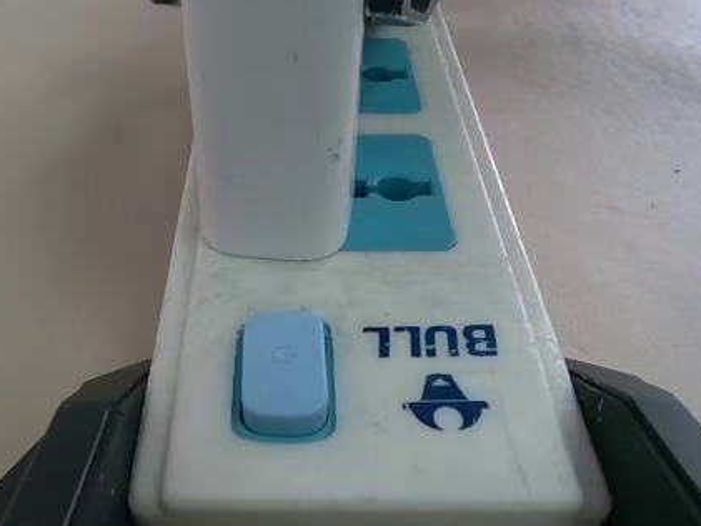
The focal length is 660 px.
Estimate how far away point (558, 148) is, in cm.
18.5
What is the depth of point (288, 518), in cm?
7.6
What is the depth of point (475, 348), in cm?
9.1
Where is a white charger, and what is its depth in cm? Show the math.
Location: (267, 90)
Edge pixels: (190, 96), (358, 96)
Size in pixels = 358 - 190 = 168 px
Physical size ≈ 2.3 cm
Distance from the camera = focal length * physical size / size in pixels = 660 * 2.3 / 168 = 9.0 cm
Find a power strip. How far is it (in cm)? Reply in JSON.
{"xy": [485, 350], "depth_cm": 9.1}
